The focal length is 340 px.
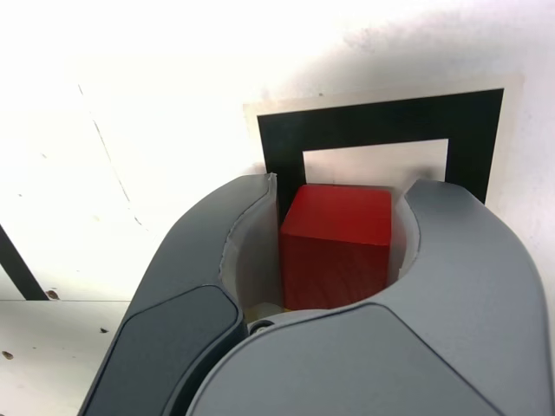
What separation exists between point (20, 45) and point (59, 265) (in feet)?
0.43

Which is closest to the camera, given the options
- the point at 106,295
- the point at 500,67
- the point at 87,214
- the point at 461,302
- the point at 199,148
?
the point at 461,302

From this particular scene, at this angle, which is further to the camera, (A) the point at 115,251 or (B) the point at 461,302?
(A) the point at 115,251

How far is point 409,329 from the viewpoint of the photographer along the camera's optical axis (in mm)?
58

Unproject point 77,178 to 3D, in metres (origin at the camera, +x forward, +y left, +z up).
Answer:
(0.179, 0.105, 0.016)

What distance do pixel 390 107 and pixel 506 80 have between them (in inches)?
1.67

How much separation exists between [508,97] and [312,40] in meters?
0.08

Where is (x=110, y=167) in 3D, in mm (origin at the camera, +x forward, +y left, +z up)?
(172, 84, 21)

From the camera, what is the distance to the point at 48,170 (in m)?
0.18

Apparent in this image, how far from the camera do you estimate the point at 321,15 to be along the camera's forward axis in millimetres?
126

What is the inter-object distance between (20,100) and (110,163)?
0.163ft

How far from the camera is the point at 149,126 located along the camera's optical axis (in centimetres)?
15.8

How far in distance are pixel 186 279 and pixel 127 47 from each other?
113 mm

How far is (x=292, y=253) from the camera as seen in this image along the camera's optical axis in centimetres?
12.5

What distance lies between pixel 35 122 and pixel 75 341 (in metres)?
0.17

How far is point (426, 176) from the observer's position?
0.494 feet

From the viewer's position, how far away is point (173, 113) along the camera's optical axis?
15.3 centimetres

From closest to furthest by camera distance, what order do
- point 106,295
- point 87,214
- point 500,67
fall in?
point 500,67 < point 87,214 < point 106,295

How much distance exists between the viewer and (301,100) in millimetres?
142

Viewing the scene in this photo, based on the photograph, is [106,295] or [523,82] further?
[106,295]

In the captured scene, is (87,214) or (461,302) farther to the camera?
(87,214)

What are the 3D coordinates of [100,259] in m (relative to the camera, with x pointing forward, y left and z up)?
(0.206, 0.107, -0.031)

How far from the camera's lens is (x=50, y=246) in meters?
0.21
